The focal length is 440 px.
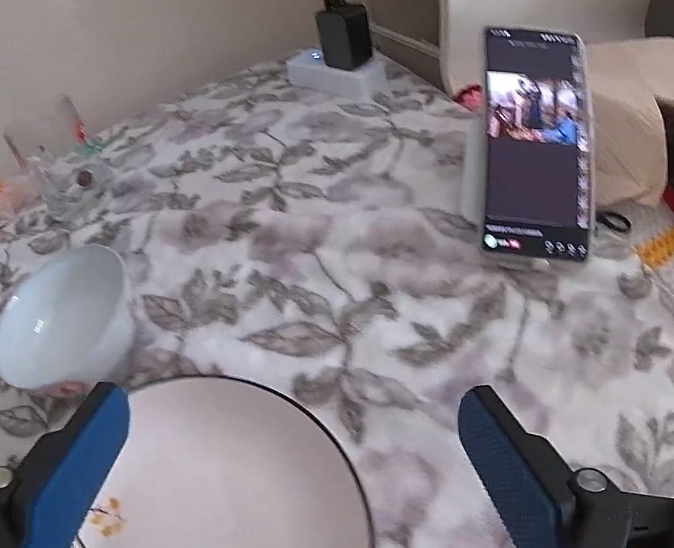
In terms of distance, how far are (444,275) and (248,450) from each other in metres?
0.154

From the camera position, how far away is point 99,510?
19.8 centimetres

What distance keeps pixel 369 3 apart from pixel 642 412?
61.1cm

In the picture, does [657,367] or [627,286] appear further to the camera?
[627,286]

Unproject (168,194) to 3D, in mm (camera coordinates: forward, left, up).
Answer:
(386, 156, 74)

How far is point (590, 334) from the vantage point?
22.4cm

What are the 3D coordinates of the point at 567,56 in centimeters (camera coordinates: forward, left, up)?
(24.4, -16.1, 14.4)

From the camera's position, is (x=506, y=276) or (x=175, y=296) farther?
(x=175, y=296)

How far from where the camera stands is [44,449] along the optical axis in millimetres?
73

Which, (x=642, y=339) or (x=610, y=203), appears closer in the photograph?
(x=642, y=339)

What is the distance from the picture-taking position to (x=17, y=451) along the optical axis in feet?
0.753

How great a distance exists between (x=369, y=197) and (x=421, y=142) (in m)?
0.083

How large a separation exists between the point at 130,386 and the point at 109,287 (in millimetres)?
68

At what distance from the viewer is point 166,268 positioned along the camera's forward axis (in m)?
0.319

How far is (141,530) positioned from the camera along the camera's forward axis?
7.53 inches

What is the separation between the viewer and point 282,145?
0.404 metres

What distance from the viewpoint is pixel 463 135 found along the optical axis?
1.194 feet
